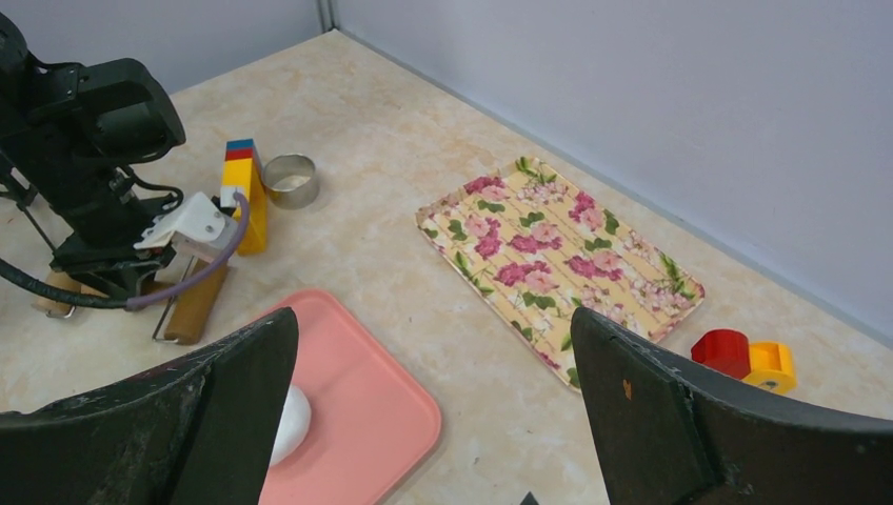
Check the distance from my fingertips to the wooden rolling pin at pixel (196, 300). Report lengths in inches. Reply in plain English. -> Measured at the fingertips, my distance to the wooden rolling pin at pixel (196, 300) is 16.1 inches.
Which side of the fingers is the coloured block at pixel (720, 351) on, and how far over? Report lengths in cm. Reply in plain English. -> Relative to the jaws, the side-to-side position of the coloured block at pixel (720, 351) is 25.5 centimetres to the right.
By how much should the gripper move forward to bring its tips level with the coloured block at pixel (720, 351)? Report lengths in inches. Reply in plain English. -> Counting only the direction the gripper points, the coloured block at pixel (720, 351) is ahead of the jaw tips by 4.7 inches.
